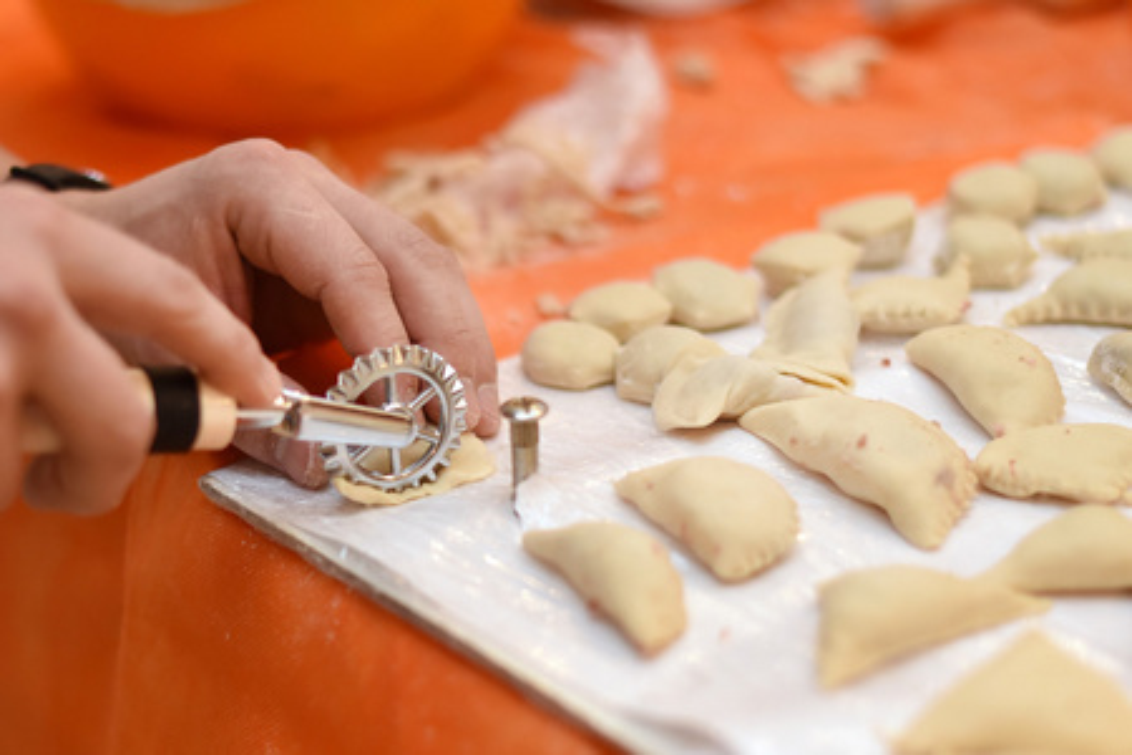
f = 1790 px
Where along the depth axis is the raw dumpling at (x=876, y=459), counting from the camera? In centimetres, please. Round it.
The z-distance from the camera to the raw dumpling at (x=876, y=459) is 57 cm.

